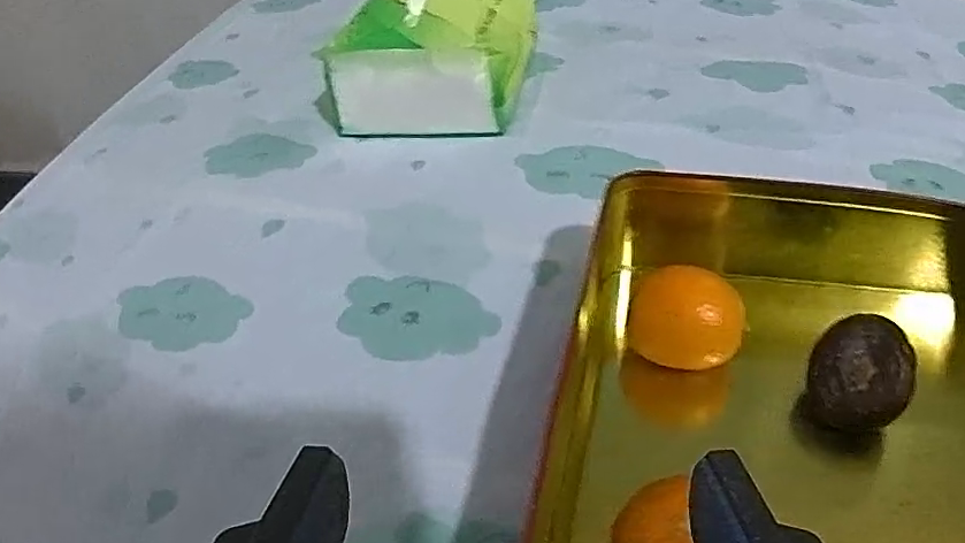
Q: Once the picture is rotated 180 degrees, which would have the smaller top-origin y pixel value, the tissue pack or the orange at <687, 320>?
a. the tissue pack
b. the orange
A: b. the orange
Q: If a sideways scanning beam hits the orange at <687, 320> after the tissue pack, is it travelling toward the right or left?
a. right
b. left
A: a. right
Q: If something moved straight from the lens to each object at the same pace, which trip, to the orange at <687, 320> or the tissue pack, would be slower?
a. the tissue pack
b. the orange
A: a. the tissue pack
Q: Splitting the image with a vertical line between the dark fruit at <859, 372> and the tissue pack, is the tissue pack in the left or right part?
a. right
b. left
A: b. left
Q: Claim one says the tissue pack is the smaller object; claim two says the dark fruit at <859, 372> is the smaller object. Which is right, claim two or claim one?
a. claim one
b. claim two
A: b. claim two
Q: Does `assert z(the orange at <687, 320>) <= z(the tissue pack)` pass, with z the distance along the camera's optical axis?
a. no
b. yes
A: b. yes
